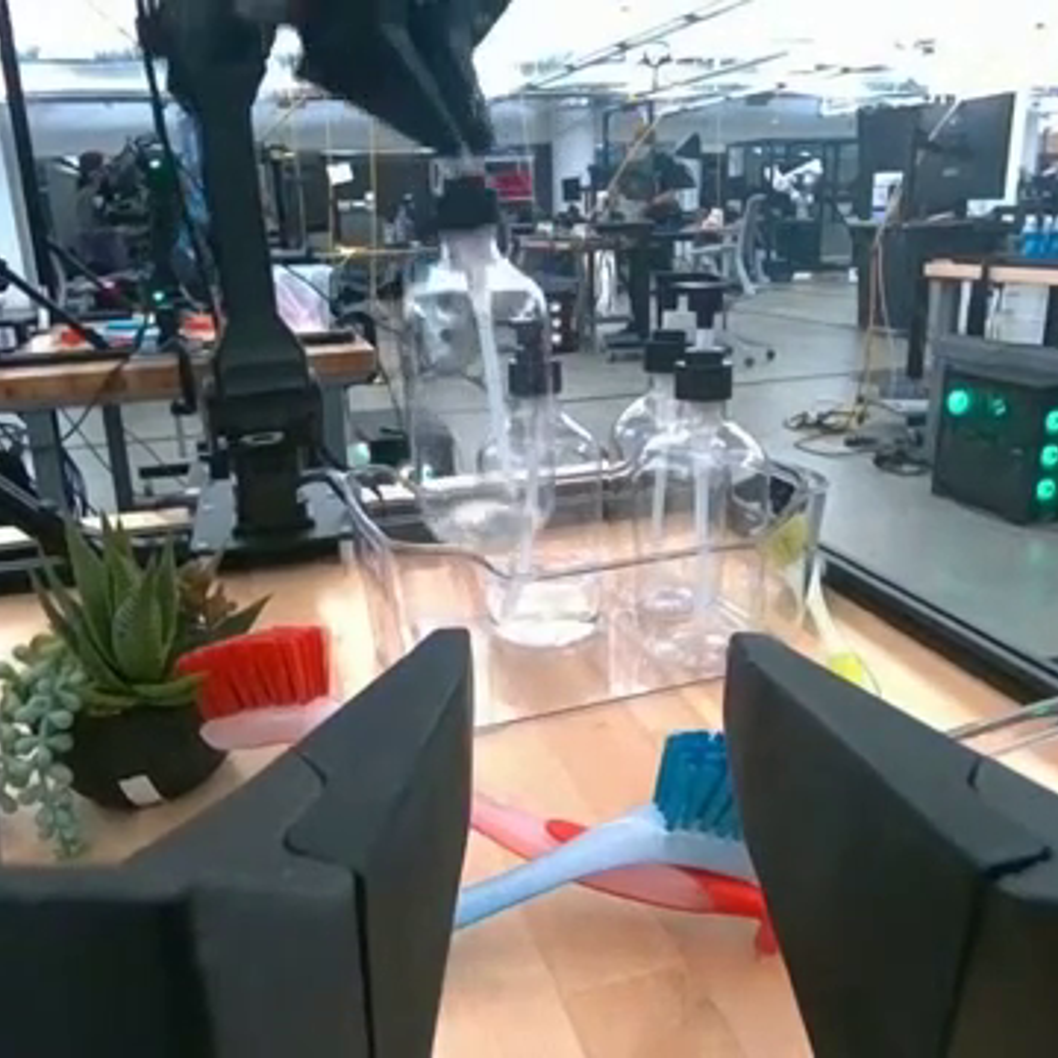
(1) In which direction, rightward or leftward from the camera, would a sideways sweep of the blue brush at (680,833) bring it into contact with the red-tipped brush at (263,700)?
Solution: leftward
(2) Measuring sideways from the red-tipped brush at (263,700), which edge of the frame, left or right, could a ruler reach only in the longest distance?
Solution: right
